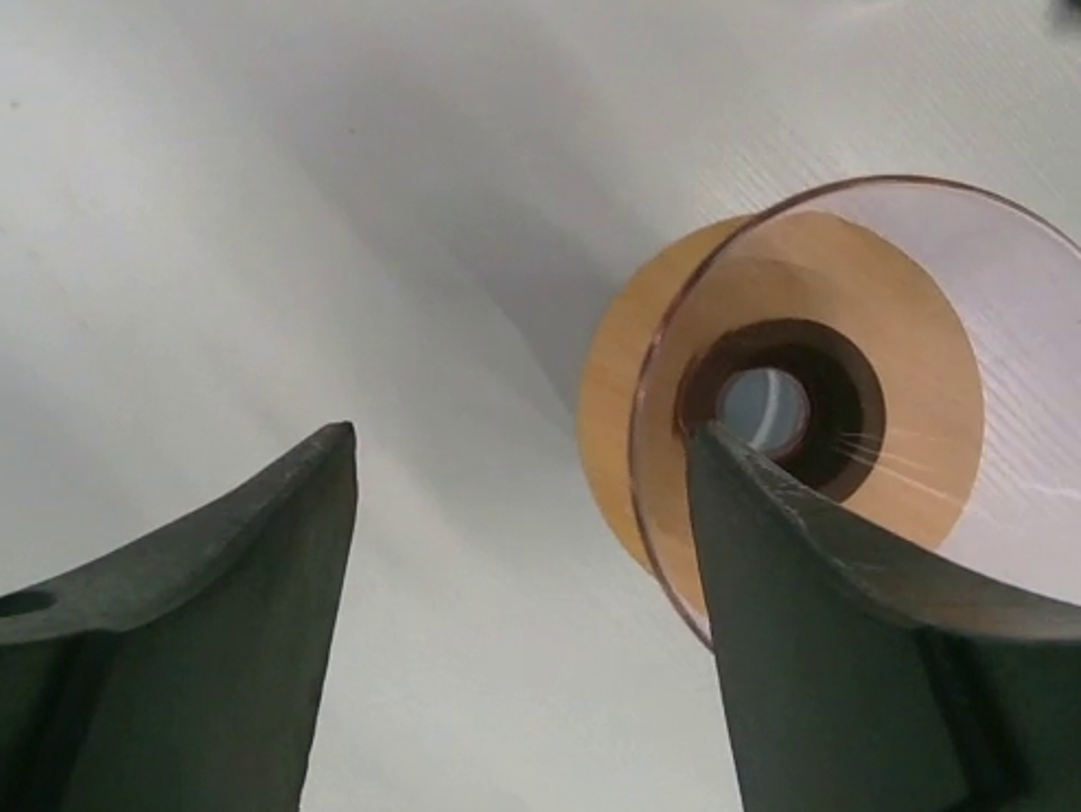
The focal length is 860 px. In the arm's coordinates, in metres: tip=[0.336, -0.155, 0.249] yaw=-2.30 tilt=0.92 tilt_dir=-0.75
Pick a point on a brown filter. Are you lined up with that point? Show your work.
Brown filter: pixel (841, 325)
Spot straight below the gripper: (517, 398)
Error right in the picture ≈ 0.094 m
Error up in the picture ≈ 0.024 m
Picture right, in the arm's axes = (cos(yaw), sin(yaw)) = (cos(-2.30), sin(-2.30)) = (-0.666, -0.746)
Picture up, in the arm's axes = (-sin(yaw), cos(yaw)) = (0.746, -0.666)
Move = error right × picture right + error up × picture up = 0.094 × (-0.666, -0.746) + 0.024 × (0.746, -0.666) = (-0.045, -0.086) m
Target = tip + move = (0.336, -0.155) + (-0.045, -0.086) = (0.291, -0.241) m
Length of the move = √((-0.045)² + (-0.086)²) = 0.097 m
Lined up (within 0.02 m)? 0.097 ≥ 0.02, so no
